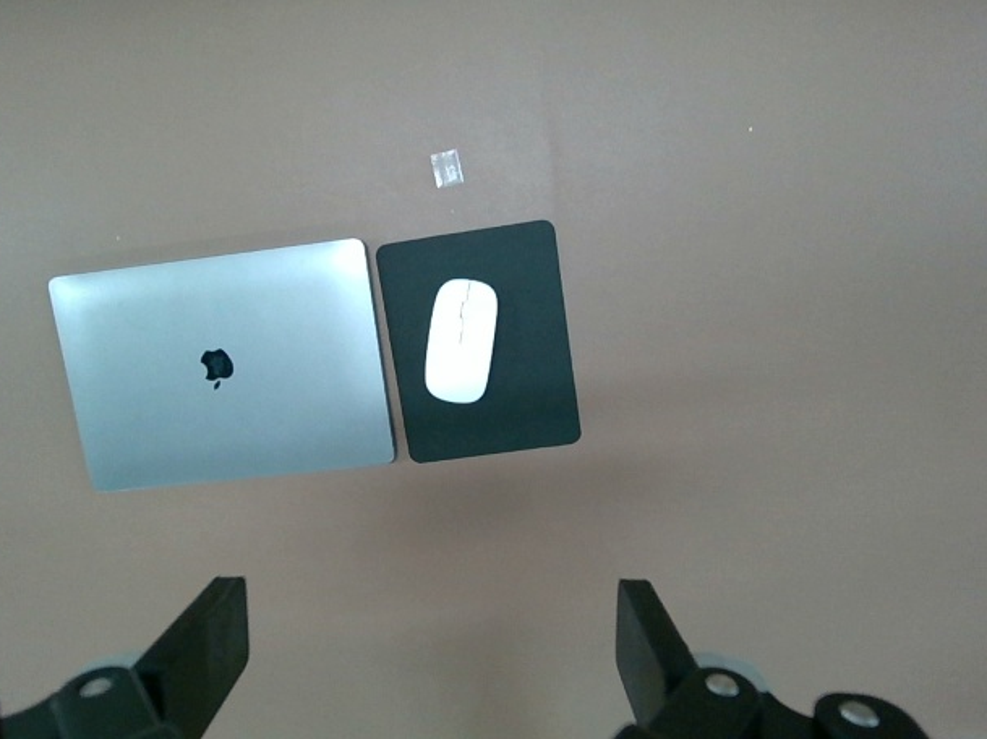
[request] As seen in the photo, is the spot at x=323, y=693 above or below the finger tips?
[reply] below
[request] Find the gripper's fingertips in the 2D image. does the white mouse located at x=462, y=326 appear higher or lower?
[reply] higher
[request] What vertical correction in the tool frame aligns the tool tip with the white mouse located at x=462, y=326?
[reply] up: 5.4 centimeters
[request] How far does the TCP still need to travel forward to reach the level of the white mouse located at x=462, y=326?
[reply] 40.8 centimeters
